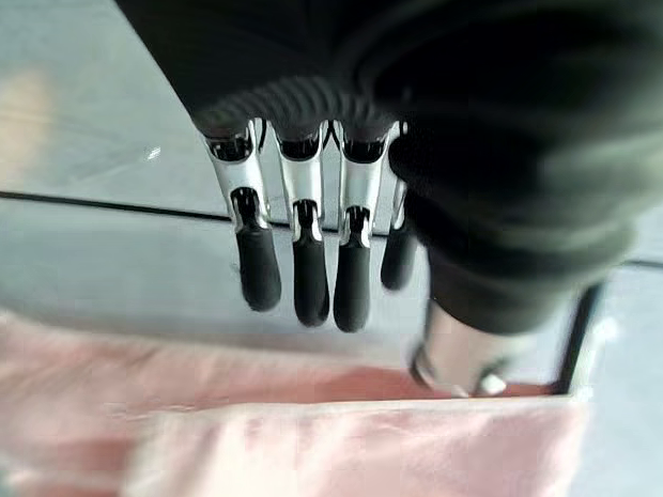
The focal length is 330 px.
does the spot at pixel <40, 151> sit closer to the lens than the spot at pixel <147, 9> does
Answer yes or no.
No.
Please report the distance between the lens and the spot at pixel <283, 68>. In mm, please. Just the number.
69
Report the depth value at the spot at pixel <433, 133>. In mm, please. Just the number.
60
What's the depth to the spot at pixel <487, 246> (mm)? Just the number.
70
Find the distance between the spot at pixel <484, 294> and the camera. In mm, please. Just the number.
83
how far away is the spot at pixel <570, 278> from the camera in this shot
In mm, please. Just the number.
73
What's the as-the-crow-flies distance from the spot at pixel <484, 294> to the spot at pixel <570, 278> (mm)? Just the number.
18
